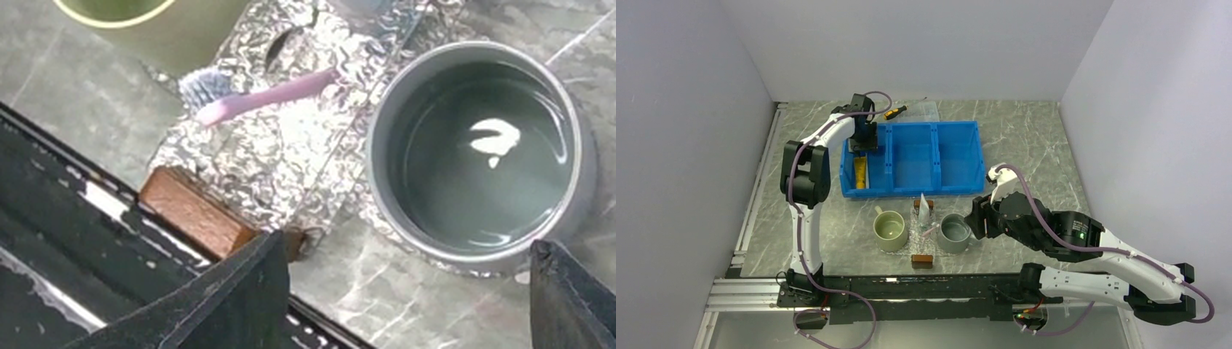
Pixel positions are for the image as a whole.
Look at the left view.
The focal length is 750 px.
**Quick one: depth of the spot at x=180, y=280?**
around 43.4cm

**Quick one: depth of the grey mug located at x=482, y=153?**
around 37.5cm

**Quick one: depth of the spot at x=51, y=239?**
around 46.4cm

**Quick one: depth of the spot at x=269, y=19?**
around 35.7cm

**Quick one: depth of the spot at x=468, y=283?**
around 37.9cm

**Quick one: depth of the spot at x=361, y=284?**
around 39.9cm

